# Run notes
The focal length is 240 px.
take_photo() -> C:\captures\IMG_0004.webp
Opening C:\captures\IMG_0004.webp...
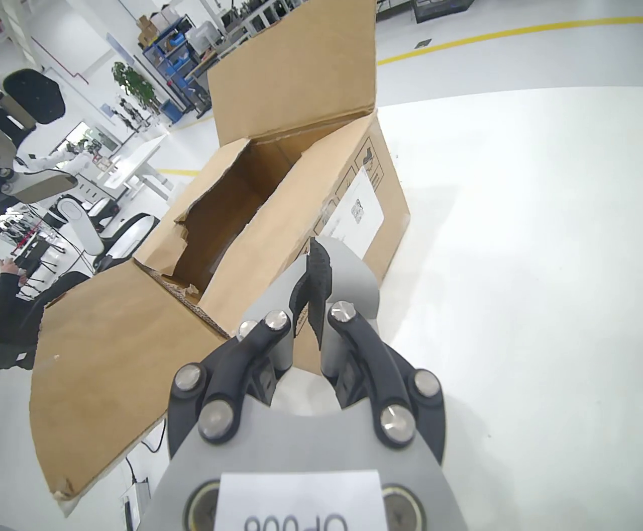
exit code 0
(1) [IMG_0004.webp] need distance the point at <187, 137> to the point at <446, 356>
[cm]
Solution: roughly 540cm
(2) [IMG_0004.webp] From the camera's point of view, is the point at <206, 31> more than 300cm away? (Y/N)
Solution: Y
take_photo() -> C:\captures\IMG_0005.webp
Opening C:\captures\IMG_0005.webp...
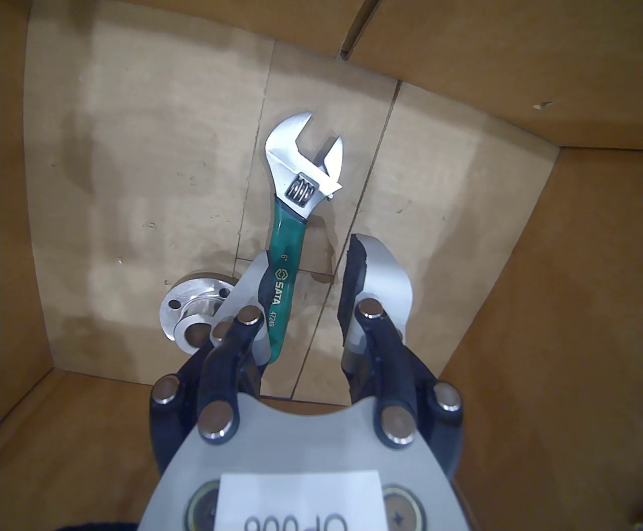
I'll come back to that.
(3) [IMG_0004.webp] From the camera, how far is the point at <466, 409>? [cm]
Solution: roughly 20cm
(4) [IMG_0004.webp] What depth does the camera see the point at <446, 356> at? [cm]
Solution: roughly 23cm
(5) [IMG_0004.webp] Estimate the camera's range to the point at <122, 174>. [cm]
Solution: roughly 196cm
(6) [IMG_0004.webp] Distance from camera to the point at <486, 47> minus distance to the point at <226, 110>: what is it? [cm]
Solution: roughly 103cm
